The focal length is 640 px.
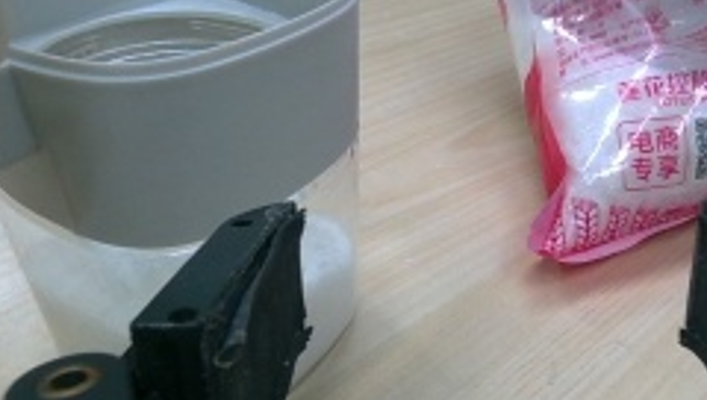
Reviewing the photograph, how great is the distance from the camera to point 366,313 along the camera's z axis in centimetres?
20.3

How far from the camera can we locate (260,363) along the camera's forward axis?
0.263ft

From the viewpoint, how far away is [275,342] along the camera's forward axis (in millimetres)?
85

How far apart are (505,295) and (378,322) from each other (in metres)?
0.044

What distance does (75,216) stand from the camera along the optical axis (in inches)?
4.89

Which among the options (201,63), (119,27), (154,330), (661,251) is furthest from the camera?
(661,251)

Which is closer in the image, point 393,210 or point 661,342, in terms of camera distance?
point 661,342

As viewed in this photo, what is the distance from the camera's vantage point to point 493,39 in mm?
377

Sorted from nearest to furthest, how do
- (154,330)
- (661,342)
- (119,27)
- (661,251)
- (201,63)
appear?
1. (154,330)
2. (201,63)
3. (119,27)
4. (661,342)
5. (661,251)

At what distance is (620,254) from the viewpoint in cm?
22.5

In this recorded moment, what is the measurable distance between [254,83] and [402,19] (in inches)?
11.71

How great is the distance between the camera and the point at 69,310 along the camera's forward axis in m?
0.151

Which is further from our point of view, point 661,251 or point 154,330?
point 661,251

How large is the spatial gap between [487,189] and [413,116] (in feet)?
0.209

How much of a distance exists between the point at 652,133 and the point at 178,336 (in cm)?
19.3

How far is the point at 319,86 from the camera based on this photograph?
131 mm

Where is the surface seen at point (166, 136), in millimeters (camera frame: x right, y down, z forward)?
(-30, -11, 112)

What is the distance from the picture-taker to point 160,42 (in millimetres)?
165

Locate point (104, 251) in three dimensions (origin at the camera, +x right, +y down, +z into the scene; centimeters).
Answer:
(-4.6, 1.0, 12.9)

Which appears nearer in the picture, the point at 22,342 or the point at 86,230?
the point at 86,230

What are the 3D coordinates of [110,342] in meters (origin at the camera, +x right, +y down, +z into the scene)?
(-0.053, 0.032, 0.150)

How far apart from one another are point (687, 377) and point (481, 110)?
0.537 ft
